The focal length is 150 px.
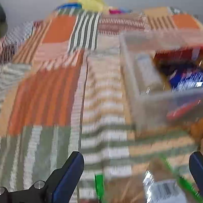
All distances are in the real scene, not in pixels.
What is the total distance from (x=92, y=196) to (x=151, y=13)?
0.734m

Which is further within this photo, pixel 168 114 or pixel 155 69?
pixel 155 69

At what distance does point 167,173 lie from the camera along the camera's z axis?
0.121 meters

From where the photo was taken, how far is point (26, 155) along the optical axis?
0.680 ft

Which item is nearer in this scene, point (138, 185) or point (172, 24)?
point (138, 185)

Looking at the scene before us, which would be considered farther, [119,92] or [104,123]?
[119,92]

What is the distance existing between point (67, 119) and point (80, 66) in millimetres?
143

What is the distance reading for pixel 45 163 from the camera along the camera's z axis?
0.669 ft

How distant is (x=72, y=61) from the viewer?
39.3 centimetres

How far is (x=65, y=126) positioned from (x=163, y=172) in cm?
16.9

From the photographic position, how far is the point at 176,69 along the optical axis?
0.198m

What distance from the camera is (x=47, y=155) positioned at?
8.35 inches

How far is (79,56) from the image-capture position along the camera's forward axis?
40.0cm

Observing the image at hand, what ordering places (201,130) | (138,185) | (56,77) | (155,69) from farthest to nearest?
(56,77)
(155,69)
(201,130)
(138,185)

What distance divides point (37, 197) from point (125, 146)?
141mm

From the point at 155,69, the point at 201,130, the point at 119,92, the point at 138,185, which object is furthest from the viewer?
the point at 119,92

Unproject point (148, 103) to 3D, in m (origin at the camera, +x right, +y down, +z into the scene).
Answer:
(0.046, 0.002, 0.147)

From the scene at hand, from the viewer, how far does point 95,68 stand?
0.303m

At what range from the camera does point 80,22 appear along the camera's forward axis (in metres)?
0.572

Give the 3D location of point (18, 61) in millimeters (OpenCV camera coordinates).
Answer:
(-302, -140, 476)

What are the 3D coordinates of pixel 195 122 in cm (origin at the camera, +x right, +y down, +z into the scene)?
(11.8, 2.6, 16.9)

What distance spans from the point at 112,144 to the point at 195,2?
1874 mm

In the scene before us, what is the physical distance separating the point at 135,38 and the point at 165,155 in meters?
0.193
